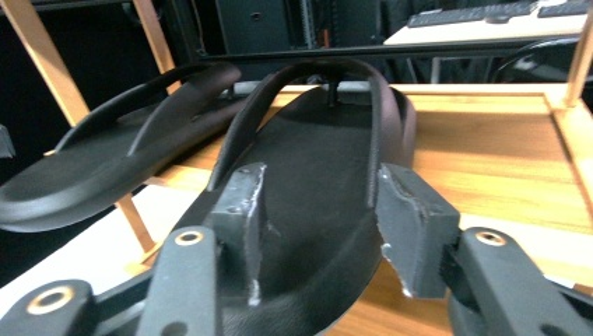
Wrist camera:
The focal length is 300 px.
### Please compute the straight-line distance between point (515,304) and point (244,20). Give it in centimetres. Round it. Format: JSON
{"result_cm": 160}

### Say the depth of point (455,258). Give it in centimetres. Round it. Format: JSON
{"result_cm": 7}

### whether point (244,20) is farther from the viewer than point (439,277)
Format: JSON
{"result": true}

### What is the depth value of point (88,240), in centimetres? Round it. Format: JSON
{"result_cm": 49}

### the depth at point (515,304), in centimetres? Round it. Format: JSON
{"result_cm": 5}

### Give me the range from the camera to point (448,30). Give it in centimetres. Round it. Format: JSON
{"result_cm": 110}

### the depth at point (442,34), in centimetres? Round it. Format: JSON
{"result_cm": 106}

